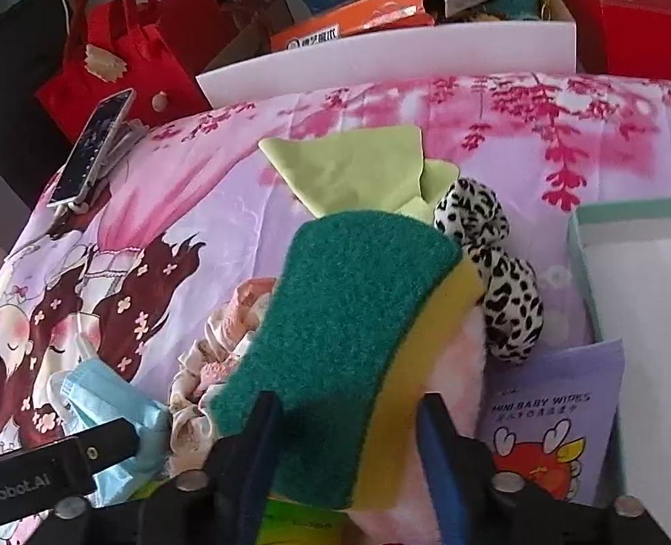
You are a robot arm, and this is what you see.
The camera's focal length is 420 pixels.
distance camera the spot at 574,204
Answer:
21.5 centimeters
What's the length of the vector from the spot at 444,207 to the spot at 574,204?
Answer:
9.8 centimeters
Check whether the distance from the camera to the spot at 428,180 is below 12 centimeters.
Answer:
no
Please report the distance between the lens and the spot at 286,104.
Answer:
38.1 centimeters
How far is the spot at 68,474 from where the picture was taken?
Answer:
11.5 centimeters
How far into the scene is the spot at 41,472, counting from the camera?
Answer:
10.5 centimeters
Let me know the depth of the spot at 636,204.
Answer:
16.8 centimeters
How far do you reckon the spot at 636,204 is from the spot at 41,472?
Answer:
28.0 centimeters
